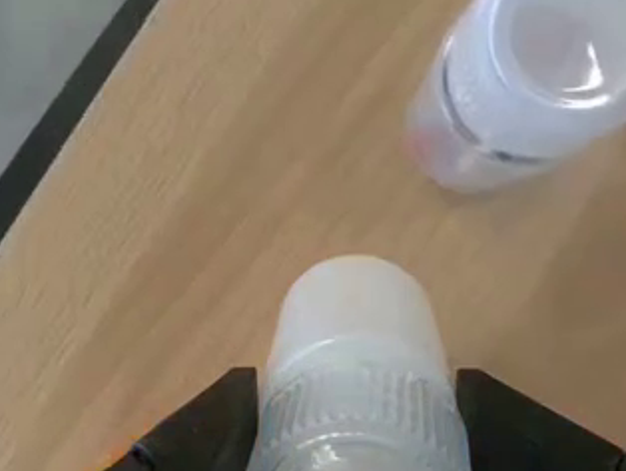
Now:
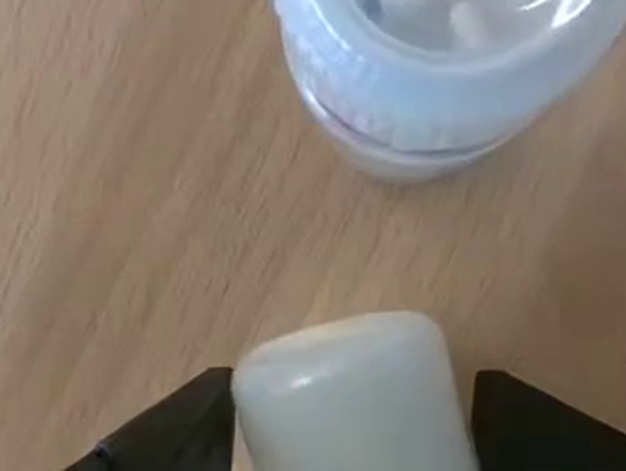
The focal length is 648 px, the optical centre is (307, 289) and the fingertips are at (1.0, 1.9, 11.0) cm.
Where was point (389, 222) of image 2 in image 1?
[444, 220]
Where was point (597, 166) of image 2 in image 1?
[591, 210]
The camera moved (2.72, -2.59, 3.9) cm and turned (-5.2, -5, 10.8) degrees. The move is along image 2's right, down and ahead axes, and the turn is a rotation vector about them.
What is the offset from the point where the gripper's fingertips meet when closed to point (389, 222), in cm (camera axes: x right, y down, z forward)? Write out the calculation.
Same point in image 1: (444, 220)
Lens distortion: small
With the camera's turn undone = (444, 220) rotated by (5.2, 5, -10.8) degrees = (485, 127)
Parallax in x = 485 - 389 = 96 px
Pixels from centre = 485 - 307 = 178 px
Depth = (focal length * move right - pixels from centre * move ahead) / parallax = (648 * 2.72 - 178 * 3.9) / 96 = (1762.56 - 694.2) / 96 = 1068.36 / 96 = 11.1 cm
Right of the camera = (x - centre x) * depth / focal length = (389 - 307) * 11.1 / 648 = 1.4 cm
Down from the camera = (y - centre y) * depth / focal length = (222 - 289) * 11.1 / 648 = -1.1 cm
Offset = (right, down, depth) - fingertips = (1.4, -1.1, 11.1) - (1.0, 1.9, 11.0) = (0.4, -3.0, 0.1) cm
Between the fingers? no
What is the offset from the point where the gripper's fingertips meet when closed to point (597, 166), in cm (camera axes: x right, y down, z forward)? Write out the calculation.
Same point in image 1: (591, 210)
Lens distortion: small
With the camera's turn undone = (591, 210) rotated by (5.2, 5, -10.8) degrees = (640, 84)
Parallax in y = 84 - 166 = -82 px
Pixels from centre = 84 - 289 = -205 px
Depth = (focal length * move down - pixels from centre * move ahead) / parallax = (648 * (-2.59) - (-205) * 3.9) / (-82) = (-1678.32 - (-799.5)) / (-82) = -878.82 / (-82) = 10.7 cm
Right of the camera = (x - centre x) * depth / focal length = (597 - 307) * 10.7 / 648 = 4.8 cm
Down from the camera = (y - centre y) * depth / focal length = (166 - 289) * 10.7 / 648 = -2.0 cm
Offset = (right, down, depth) - fingertips = (4.8, -2.0, 10.7) - (1.0, 1.9, 11.0) = (3.8, -3.9, -0.3) cm
Between the fingers? no
